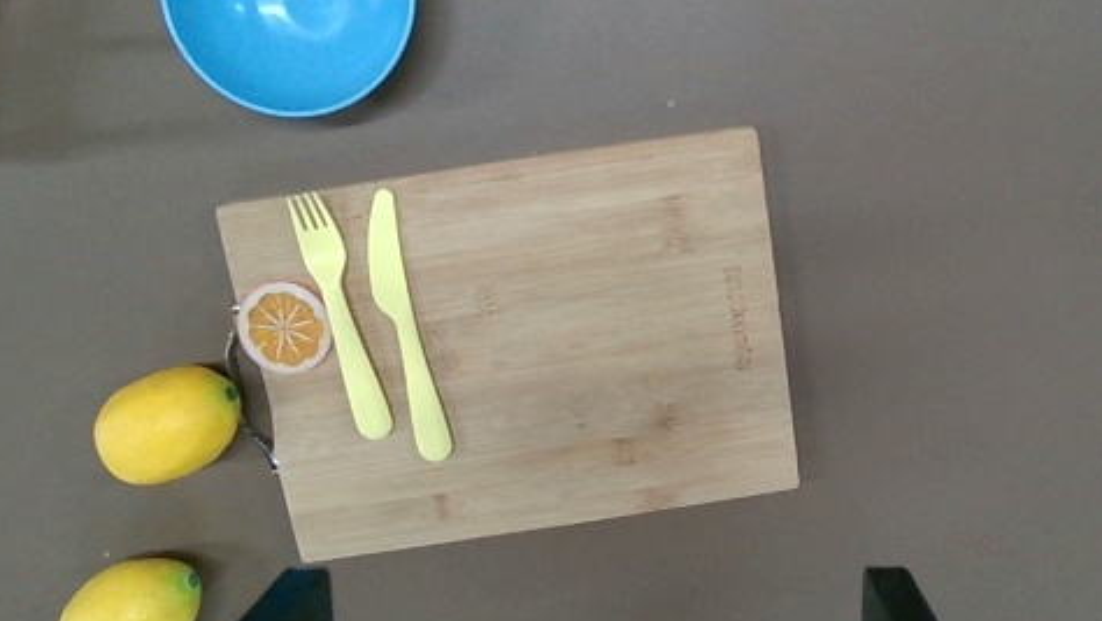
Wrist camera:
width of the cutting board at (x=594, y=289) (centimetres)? Around 32.1 centimetres, I'd say.
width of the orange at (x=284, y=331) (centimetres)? Around 5.6 centimetres, I'd say.
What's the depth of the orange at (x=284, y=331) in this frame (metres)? Somewhere near 0.550 metres.
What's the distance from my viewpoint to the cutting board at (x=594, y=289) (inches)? Around 22.0 inches.
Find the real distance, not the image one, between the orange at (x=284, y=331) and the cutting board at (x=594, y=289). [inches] Somewhere around 7.5 inches.
